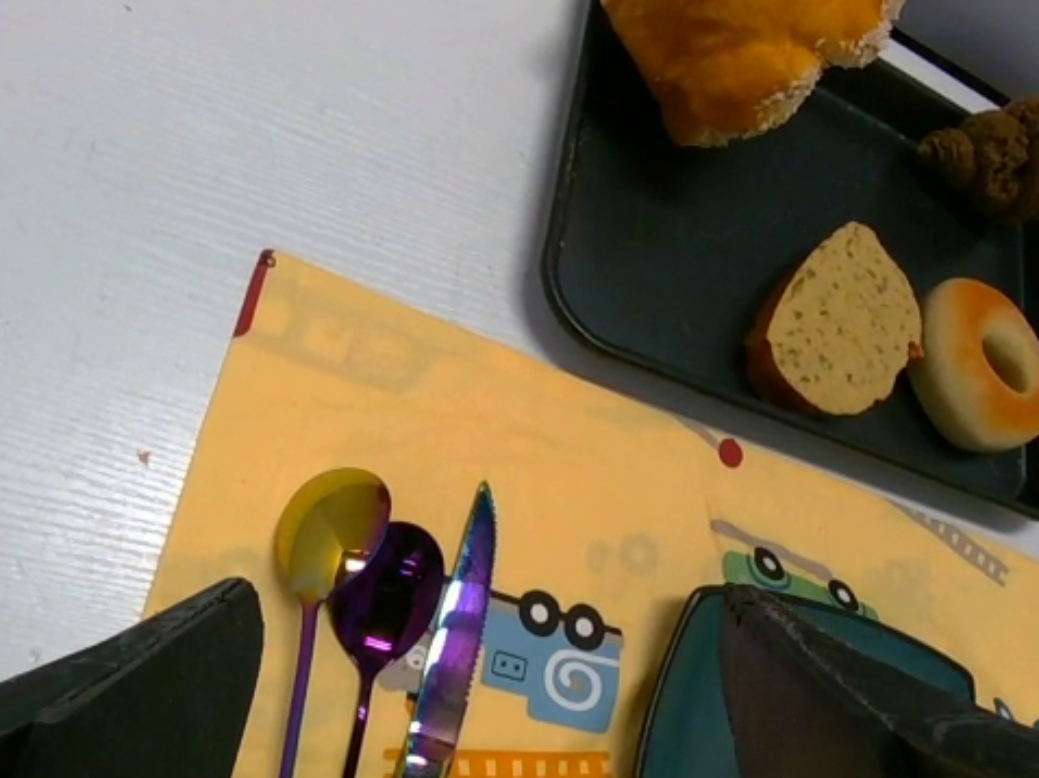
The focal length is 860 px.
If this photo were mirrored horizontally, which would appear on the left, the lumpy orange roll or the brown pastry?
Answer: the brown pastry
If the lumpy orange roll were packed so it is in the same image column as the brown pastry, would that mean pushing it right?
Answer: yes
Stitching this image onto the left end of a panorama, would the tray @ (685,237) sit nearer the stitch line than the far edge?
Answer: yes
